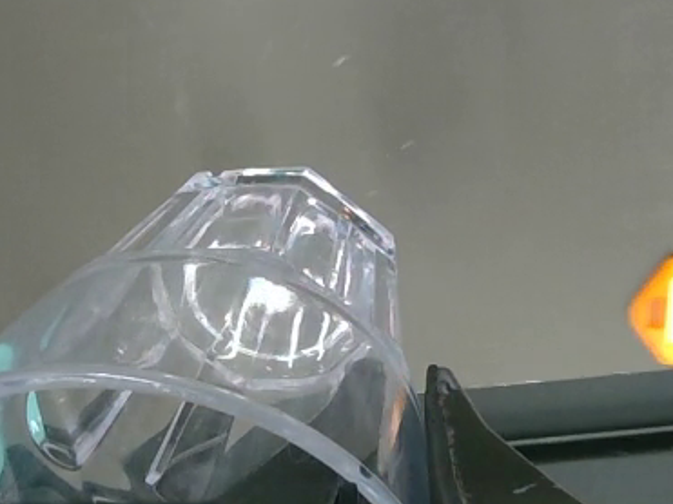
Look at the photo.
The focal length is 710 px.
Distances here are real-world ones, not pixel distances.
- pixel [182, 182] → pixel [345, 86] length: 7.6 centimeters
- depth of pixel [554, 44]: 26.3 centimeters
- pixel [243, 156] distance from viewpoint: 28.8 centimeters
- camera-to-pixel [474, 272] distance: 29.3 centimeters
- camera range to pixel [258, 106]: 28.1 centimeters
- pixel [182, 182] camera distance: 29.3 centimeters
